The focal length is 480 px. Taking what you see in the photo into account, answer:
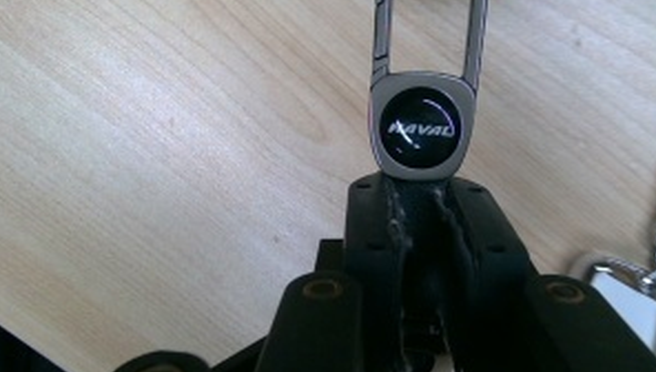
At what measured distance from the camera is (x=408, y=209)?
9.5 centimetres

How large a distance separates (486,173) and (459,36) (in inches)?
1.88

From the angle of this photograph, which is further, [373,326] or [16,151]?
[16,151]

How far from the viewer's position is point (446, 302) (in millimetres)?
85

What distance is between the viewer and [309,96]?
17.0cm

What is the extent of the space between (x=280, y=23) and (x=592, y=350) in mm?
143

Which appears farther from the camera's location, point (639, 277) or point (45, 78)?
point (45, 78)

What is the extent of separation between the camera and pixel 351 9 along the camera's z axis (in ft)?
0.537

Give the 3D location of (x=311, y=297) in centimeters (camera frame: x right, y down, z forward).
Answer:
(-0.2, 1.7, 7.3)

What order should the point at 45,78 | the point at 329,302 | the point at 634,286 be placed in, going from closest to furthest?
the point at 329,302 → the point at 634,286 → the point at 45,78

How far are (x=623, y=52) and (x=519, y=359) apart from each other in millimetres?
131

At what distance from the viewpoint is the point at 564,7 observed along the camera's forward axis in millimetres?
155

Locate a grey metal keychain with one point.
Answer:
[417,100]

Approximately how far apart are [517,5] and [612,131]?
5.4cm

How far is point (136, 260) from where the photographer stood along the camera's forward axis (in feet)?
0.608

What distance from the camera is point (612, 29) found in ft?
0.504

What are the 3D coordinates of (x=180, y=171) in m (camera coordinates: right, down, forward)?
(-0.052, -0.005, 0.179)

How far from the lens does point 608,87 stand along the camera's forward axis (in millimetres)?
156
